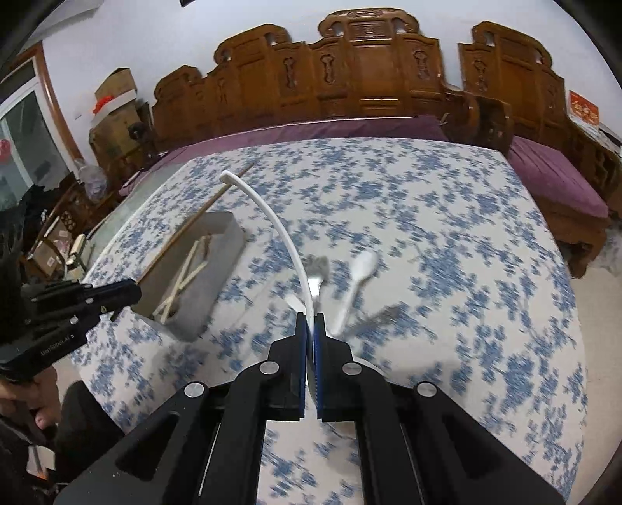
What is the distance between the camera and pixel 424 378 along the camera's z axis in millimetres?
203

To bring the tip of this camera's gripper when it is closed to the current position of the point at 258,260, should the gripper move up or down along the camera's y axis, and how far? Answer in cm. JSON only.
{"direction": "up", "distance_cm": 3.8}

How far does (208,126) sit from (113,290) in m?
1.665

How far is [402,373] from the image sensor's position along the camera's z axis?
213 millimetres

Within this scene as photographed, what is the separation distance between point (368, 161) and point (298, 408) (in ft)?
1.731

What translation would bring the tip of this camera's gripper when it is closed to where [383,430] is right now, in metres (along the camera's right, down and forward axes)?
(0.019, 0.009, -0.079)

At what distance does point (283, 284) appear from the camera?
321mm

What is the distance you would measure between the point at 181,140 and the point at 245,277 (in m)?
1.773

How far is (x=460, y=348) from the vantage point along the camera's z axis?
0.211 metres

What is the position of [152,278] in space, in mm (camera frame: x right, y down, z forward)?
(-256, 27, 331)

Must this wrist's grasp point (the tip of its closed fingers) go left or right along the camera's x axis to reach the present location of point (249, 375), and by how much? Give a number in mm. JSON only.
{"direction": "left", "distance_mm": 22}

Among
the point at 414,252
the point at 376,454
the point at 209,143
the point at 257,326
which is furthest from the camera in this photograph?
the point at 209,143

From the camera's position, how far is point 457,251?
29.3cm

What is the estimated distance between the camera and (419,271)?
0.946ft

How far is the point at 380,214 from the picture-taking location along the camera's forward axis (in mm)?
373

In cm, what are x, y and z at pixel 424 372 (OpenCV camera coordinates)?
(11.8, 11.4, 20.7)

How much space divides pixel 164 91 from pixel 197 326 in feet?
6.574

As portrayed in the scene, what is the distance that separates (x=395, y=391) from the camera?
0.072 metres

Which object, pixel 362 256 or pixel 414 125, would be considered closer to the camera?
pixel 362 256

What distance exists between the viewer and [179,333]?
27.1 centimetres

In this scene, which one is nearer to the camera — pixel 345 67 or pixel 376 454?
pixel 376 454

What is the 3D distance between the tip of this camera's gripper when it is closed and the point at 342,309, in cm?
15.5

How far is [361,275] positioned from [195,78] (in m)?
1.791

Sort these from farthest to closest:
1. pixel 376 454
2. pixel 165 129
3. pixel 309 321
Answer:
pixel 165 129
pixel 309 321
pixel 376 454

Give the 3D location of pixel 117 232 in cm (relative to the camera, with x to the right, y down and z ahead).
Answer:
(-61.2, -9.3, 57.9)

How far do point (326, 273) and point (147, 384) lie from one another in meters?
0.305

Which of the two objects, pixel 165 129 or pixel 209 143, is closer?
pixel 209 143
